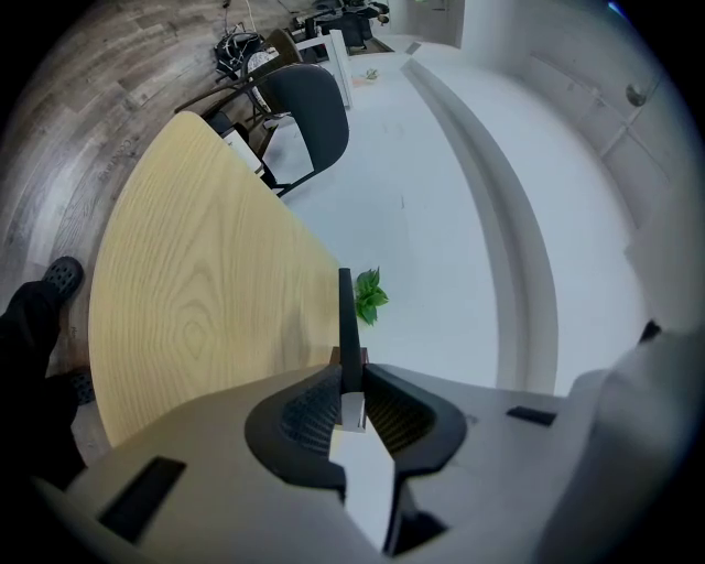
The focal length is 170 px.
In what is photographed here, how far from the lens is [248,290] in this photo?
7.02 inches

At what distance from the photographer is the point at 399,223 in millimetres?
680

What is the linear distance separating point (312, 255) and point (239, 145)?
0.475 meters

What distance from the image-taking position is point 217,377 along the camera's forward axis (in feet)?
0.398

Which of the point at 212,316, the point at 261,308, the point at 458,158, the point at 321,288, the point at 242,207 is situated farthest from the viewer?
the point at 458,158

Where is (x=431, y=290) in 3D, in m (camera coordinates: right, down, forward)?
(0.300, 0.032, 0.600)

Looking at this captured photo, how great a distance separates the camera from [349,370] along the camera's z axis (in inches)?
4.17

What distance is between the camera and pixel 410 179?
28.47 inches

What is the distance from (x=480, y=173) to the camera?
67.1 cm

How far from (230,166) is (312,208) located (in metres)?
0.676

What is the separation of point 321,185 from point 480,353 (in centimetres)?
106.0

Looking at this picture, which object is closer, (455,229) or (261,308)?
(261,308)

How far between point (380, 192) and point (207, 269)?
2.565 feet

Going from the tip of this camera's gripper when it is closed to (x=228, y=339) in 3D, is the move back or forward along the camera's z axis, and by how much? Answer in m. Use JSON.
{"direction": "forward", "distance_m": 0.033}

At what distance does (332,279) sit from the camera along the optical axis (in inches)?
19.60

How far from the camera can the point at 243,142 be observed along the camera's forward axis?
1.332 ft

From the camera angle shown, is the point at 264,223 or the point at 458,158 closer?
the point at 264,223

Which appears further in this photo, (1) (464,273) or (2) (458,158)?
(2) (458,158)

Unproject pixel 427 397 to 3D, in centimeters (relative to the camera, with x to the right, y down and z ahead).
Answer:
(3.3, 5.1, 6.1)

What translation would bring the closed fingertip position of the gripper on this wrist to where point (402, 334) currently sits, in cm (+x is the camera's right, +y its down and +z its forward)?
(17.6, 14.1, 47.4)

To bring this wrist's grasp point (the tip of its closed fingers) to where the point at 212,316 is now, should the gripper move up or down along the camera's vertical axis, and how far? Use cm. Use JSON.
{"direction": "up", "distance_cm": 2.0}

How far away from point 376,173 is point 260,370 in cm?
91.9

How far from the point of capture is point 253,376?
0.169m

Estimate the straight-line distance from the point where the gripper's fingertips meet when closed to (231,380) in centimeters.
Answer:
14.7

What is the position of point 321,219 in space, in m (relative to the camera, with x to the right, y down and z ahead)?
(-0.149, -0.293, 0.748)

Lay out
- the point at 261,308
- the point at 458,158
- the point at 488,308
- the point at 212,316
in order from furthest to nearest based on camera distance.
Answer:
the point at 458,158 > the point at 488,308 > the point at 261,308 > the point at 212,316

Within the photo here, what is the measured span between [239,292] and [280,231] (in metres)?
0.123
